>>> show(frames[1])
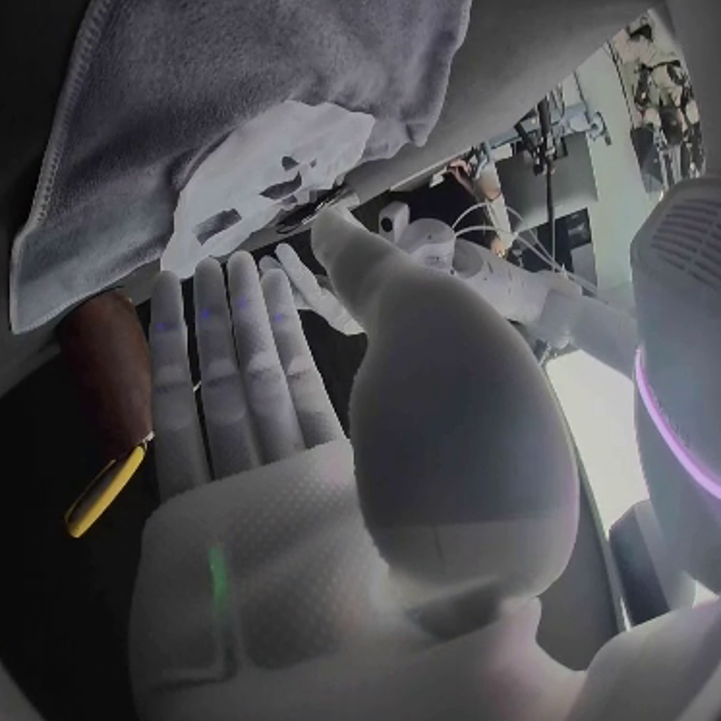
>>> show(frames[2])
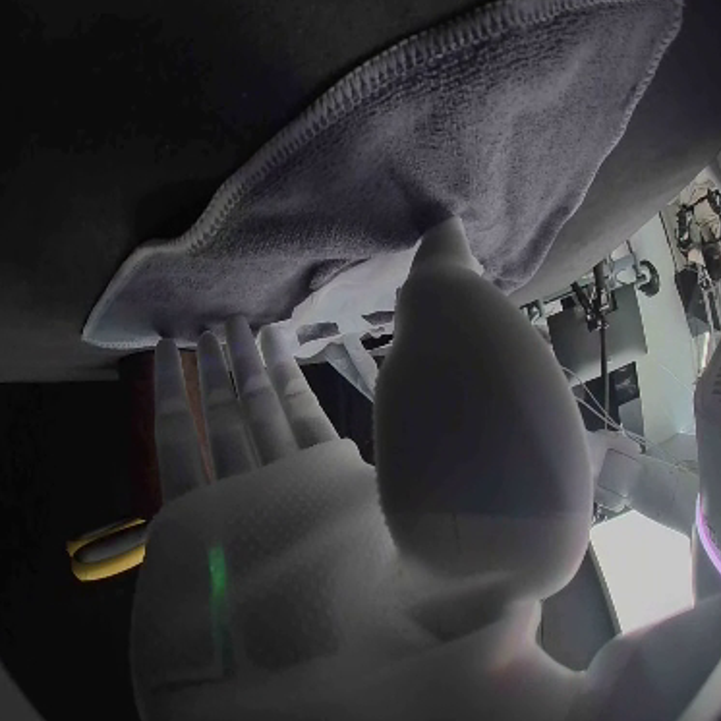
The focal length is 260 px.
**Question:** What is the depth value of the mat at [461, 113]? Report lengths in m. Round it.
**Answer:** It's roughly 0.06m from the lens.

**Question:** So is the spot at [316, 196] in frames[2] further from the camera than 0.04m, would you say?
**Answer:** yes

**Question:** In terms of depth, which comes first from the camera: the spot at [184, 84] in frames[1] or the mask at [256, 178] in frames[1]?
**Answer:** The spot at [184, 84] in frames[1] is closer.

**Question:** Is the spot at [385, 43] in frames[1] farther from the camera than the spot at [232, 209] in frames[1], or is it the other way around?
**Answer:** the spot at [232, 209] in frames[1]

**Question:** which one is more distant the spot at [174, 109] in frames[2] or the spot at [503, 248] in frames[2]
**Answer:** It's the spot at [503, 248] in frames[2].

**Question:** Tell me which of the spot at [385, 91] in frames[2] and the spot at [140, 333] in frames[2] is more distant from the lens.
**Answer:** It would be the spot at [140, 333] in frames[2].

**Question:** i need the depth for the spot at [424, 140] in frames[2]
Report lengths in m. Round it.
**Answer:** Maybe 0.07m.

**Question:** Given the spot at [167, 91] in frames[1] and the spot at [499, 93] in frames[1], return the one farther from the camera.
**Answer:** The spot at [499, 93] in frames[1] is further away.

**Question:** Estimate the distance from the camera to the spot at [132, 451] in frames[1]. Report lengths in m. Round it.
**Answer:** Maybe 0.17m.

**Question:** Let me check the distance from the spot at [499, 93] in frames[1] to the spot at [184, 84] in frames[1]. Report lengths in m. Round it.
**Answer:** The distance is about 0.33m.

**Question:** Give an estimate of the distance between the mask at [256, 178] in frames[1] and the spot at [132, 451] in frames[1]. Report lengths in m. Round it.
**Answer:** The distance is about 0.22m.

